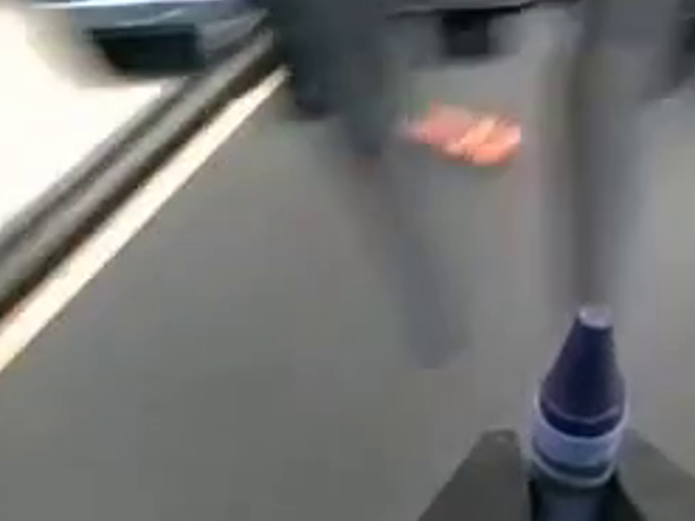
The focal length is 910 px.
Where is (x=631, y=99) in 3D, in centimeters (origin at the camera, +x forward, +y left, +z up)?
(17.0, -5.4, 3.0)

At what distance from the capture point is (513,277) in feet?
1.133

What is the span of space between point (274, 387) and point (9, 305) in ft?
0.291

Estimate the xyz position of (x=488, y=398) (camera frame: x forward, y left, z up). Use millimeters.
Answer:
(301, -47, -46)

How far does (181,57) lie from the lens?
0.220 m

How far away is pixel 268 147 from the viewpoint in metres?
0.382

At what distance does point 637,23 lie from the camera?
0.169 m

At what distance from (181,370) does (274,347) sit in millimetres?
31

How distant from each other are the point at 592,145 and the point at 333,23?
0.053 meters

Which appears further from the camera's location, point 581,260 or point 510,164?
point 510,164

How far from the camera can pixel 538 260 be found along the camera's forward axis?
354 mm

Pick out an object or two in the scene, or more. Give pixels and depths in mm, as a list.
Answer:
- blue crayon (581, 404): 94 mm

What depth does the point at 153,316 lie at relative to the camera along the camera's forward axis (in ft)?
1.015

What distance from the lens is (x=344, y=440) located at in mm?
282

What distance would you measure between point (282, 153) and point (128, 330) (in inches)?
4.32

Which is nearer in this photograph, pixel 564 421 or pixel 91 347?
pixel 564 421

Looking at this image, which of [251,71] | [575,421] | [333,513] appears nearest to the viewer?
[575,421]

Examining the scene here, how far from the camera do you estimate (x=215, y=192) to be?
14.10 inches
